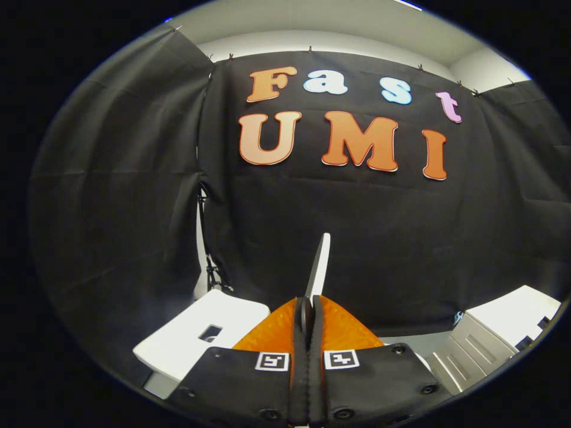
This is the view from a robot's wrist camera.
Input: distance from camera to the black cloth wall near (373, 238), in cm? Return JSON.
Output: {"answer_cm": 88.5}
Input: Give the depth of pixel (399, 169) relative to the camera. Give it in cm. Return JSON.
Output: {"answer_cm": 80.1}
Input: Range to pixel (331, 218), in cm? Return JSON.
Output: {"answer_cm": 92.9}
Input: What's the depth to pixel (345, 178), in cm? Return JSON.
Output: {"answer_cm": 87.8}
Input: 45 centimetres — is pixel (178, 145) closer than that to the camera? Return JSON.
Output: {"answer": false}
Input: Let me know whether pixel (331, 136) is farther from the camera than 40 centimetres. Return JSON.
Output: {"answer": true}
